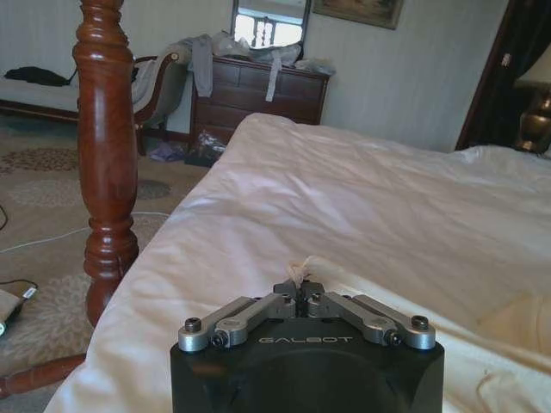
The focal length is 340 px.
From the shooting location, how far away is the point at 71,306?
1.147 m

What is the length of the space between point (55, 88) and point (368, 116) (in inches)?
115.05

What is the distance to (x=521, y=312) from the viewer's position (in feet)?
1.266

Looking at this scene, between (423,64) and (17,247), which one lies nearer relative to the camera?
(17,247)

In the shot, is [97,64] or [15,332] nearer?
[97,64]

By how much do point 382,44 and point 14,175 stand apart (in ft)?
10.524

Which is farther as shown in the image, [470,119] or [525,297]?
[470,119]

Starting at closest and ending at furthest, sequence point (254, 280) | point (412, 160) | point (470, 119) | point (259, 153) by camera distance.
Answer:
point (254, 280)
point (259, 153)
point (412, 160)
point (470, 119)

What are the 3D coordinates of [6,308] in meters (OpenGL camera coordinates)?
(-0.852, -0.310, -1.059)

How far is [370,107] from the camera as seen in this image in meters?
3.480

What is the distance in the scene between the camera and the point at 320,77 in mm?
2911

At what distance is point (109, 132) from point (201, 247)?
0.296 m

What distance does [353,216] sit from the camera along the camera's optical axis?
0.616 m

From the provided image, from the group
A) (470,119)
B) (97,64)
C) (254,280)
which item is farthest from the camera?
(470,119)

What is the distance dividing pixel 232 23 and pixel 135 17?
90.6 cm

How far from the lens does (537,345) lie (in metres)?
0.337

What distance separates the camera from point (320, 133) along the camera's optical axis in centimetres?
145.0

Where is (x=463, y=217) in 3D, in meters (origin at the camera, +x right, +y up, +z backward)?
(0.405, -0.015, -0.732)

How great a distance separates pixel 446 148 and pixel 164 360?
155.92 inches

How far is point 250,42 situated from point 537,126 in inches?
96.00

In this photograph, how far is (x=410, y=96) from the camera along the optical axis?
11.291 feet

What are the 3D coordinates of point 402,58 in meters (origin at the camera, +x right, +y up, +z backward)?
(1.229, 1.494, -3.306)

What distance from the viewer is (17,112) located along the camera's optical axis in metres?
2.771
